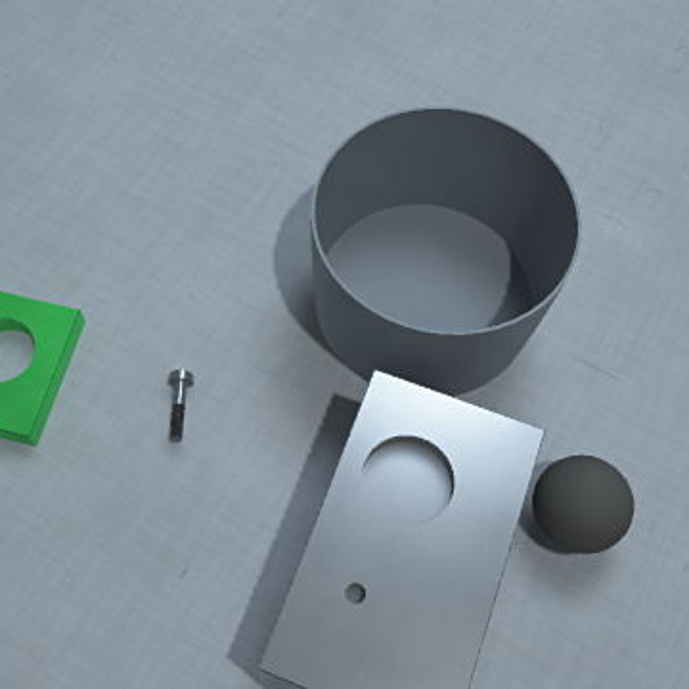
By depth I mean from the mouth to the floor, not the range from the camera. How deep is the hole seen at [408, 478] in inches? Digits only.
0.3
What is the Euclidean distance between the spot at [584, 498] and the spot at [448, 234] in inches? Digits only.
5.9
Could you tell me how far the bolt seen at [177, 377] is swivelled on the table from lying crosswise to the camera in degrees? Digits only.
89
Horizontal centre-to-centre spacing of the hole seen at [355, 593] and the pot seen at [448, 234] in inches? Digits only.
6.1
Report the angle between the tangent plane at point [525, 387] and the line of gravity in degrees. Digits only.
90
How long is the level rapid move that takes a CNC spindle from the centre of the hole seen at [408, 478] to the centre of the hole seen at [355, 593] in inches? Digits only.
1.8
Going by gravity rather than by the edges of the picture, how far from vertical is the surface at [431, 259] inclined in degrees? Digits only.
90
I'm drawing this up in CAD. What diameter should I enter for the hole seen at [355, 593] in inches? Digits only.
0.3
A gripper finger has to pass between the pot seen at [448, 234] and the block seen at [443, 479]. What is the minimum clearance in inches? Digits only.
0.6
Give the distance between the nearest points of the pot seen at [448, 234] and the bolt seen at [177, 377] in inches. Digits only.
2.5
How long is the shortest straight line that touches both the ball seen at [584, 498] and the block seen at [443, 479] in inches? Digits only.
0.3
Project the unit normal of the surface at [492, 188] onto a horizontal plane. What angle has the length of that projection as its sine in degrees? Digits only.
87
